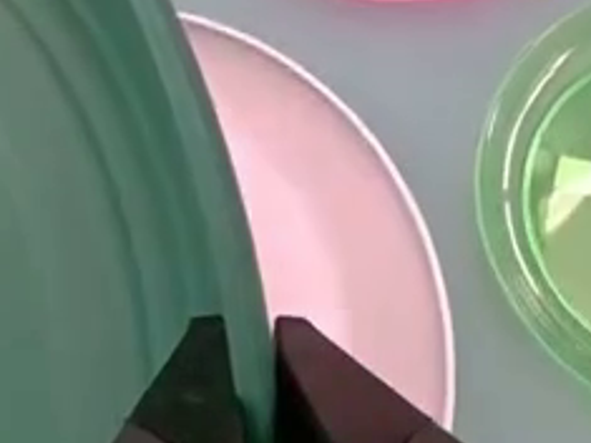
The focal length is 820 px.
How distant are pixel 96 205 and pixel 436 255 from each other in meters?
0.19

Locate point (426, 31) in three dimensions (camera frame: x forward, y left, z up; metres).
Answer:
(0.316, -0.047, 0.070)

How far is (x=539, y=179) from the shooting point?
11.72 inches

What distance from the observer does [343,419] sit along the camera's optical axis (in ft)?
0.26

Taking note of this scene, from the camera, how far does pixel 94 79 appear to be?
0.12 meters

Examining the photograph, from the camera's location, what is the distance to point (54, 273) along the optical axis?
0.12 meters

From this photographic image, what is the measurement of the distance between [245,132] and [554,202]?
0.360 ft

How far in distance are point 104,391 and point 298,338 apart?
0.04 metres

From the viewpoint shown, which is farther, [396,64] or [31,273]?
[396,64]

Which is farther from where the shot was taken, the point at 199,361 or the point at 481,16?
the point at 481,16

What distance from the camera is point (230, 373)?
0.282 ft

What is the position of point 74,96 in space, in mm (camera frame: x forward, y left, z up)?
(121, 33, 19)

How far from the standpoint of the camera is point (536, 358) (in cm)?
27.9

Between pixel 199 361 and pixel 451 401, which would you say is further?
pixel 451 401

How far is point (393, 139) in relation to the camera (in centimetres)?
30.4

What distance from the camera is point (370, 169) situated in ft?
0.97

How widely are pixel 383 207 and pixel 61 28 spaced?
0.19m
